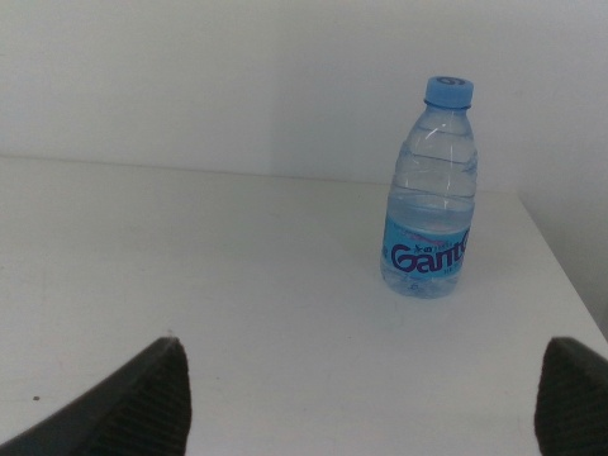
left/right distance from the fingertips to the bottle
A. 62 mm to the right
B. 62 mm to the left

A

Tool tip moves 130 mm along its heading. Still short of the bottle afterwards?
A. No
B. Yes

B

